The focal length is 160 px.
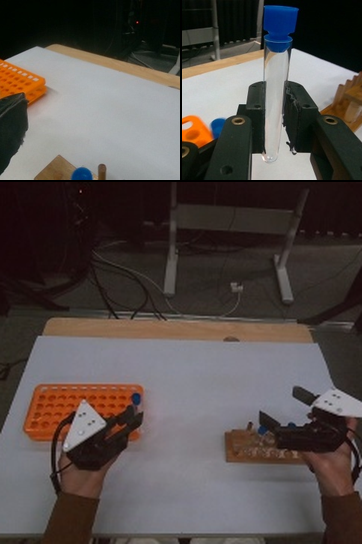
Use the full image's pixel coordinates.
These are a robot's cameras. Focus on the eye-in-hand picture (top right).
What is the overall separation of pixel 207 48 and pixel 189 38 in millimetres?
624

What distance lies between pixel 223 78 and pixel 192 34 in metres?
1.473

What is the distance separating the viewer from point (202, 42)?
172.3cm

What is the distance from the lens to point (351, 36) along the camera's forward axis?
953 mm

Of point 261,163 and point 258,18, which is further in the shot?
point 258,18

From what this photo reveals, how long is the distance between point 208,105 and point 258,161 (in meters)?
0.159

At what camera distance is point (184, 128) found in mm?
269

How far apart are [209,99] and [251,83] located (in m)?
0.117

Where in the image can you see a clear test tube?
(276, 93)

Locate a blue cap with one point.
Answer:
(280, 22)

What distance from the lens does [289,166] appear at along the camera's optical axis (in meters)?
0.239

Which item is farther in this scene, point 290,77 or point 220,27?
point 220,27

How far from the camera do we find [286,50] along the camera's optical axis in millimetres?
70

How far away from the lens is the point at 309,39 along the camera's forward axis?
1190 millimetres

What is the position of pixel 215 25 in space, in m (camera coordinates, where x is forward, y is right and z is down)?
(1.666, -0.597, -0.675)

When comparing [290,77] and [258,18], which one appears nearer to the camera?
[290,77]

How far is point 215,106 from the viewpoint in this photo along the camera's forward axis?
32.6 cm

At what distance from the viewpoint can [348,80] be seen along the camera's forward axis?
13.11 inches

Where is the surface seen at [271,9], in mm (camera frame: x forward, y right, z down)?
(61, 0, -30)
